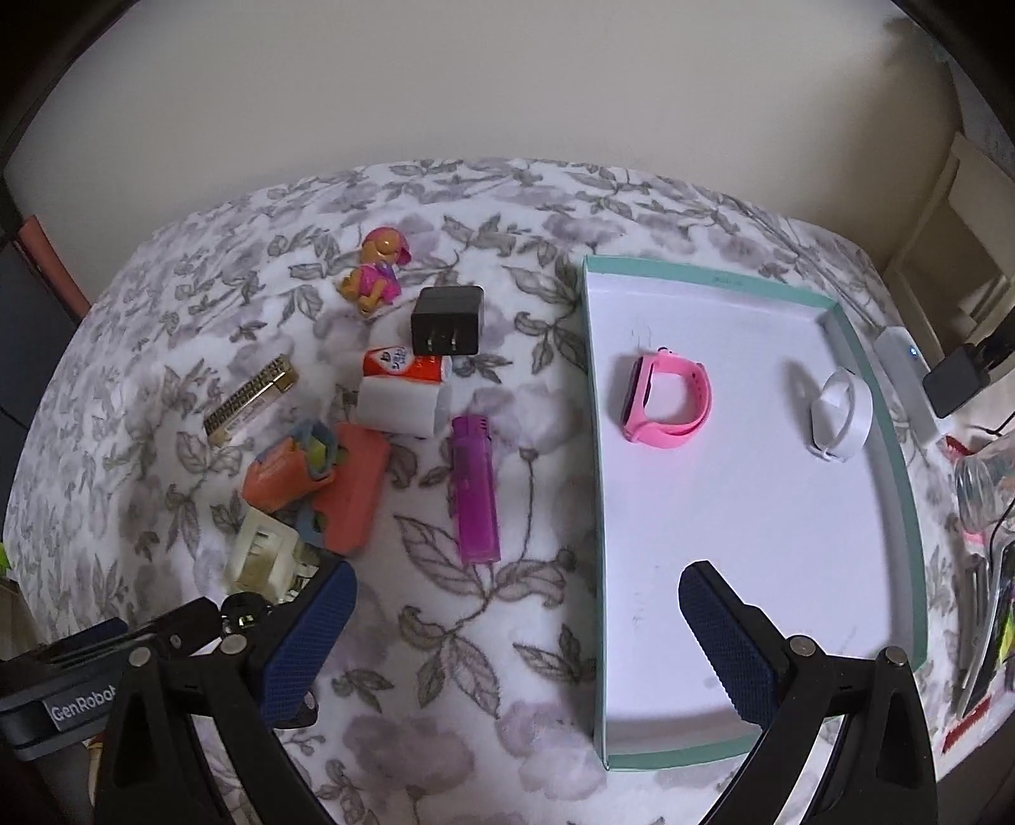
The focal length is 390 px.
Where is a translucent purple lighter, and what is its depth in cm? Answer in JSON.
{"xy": [470, 436], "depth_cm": 20.5}
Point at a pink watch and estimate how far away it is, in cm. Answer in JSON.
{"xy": [639, 428], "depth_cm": 19.4}
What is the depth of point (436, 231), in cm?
29.3
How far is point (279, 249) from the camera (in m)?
0.313
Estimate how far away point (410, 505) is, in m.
0.201
